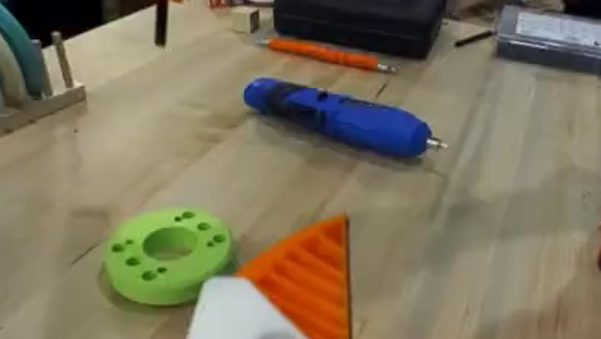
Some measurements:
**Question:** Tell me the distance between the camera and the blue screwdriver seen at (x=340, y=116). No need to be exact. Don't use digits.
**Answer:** Five hundred fifty-nine millimetres.

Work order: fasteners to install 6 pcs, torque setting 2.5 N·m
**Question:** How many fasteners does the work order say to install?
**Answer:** 6 pcs

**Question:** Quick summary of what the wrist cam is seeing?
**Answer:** A wooden tabletop with a few tools, a round part with holes in it, and some cases toward the back, with a gripper finger in the foreground.

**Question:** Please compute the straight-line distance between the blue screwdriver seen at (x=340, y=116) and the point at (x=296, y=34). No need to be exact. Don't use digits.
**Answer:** Three hundred twenty-three millimetres.

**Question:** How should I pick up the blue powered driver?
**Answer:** Grip it around the middle of the body and keep clear of the metal tip.

